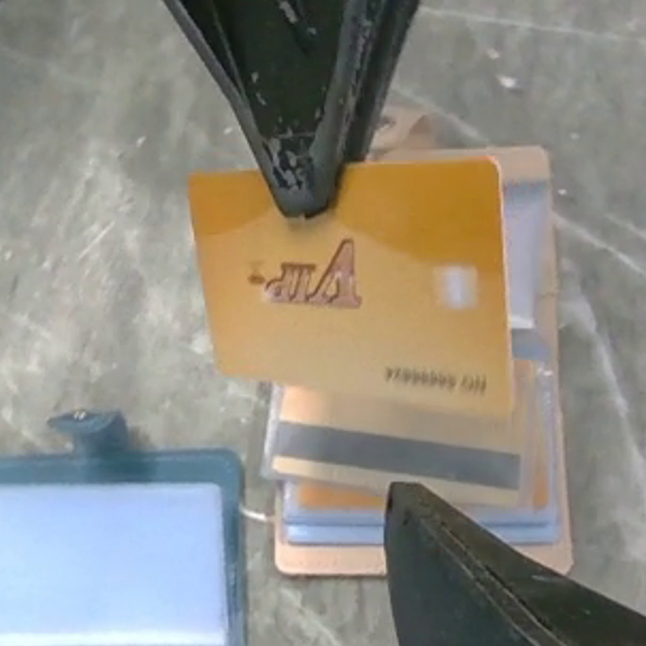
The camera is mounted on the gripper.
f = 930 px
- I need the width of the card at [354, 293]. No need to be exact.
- 2 inches
